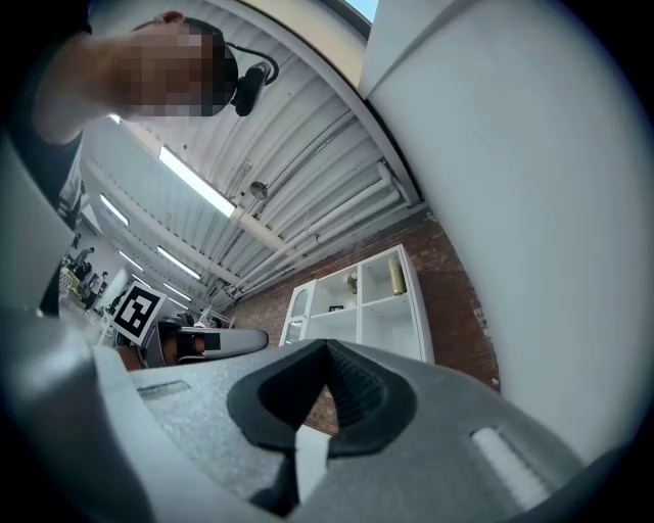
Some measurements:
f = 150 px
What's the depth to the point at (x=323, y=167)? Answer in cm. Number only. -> 153.5
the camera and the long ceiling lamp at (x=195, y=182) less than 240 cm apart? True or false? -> true
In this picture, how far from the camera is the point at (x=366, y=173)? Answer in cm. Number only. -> 152.5
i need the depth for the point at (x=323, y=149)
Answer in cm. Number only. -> 139.8
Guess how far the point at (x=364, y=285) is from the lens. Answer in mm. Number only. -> 950
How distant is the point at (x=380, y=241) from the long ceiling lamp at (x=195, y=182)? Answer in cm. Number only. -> 210.5
